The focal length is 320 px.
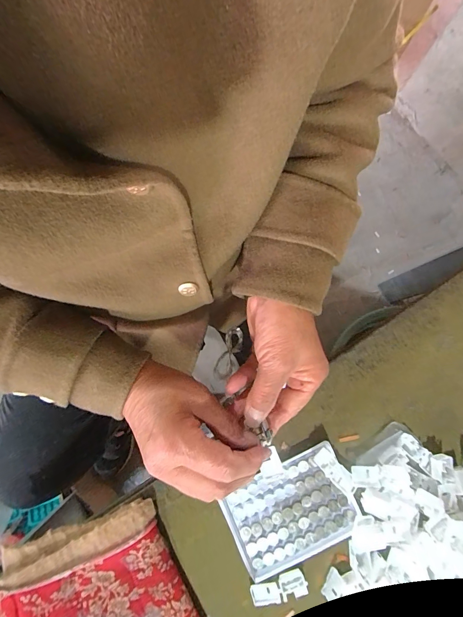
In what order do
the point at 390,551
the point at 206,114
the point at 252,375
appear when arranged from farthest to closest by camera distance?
the point at 390,551 > the point at 252,375 > the point at 206,114

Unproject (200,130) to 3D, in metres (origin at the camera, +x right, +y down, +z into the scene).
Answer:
(-0.018, -0.105, 0.188)

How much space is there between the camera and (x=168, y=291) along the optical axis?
0.262 metres

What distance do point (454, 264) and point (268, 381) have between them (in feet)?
2.197

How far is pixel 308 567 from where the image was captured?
1.054 feet

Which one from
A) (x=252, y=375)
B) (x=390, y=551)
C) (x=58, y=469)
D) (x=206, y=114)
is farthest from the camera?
(x=58, y=469)

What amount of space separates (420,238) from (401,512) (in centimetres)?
101.7

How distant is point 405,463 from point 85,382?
0.324 m

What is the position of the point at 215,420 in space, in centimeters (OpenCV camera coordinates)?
(-1.2, 8.8, 25.0)

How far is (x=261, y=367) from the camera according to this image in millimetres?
254

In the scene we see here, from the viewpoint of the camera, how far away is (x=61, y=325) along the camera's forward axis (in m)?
0.259

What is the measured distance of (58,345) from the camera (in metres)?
0.249

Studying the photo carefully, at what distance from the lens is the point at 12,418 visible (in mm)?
388

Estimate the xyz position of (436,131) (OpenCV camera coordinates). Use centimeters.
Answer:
(70.0, -60.3, 108.2)

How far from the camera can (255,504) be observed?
1.071ft

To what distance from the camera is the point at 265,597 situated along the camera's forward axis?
0.311 meters

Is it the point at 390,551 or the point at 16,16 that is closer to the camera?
the point at 16,16

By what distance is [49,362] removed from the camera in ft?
0.802

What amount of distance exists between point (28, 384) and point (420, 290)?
979 millimetres

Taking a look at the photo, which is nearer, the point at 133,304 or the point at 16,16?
the point at 16,16

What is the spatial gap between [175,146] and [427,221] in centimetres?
118.6

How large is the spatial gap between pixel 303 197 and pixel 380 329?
191mm

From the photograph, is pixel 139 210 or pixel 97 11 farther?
pixel 139 210
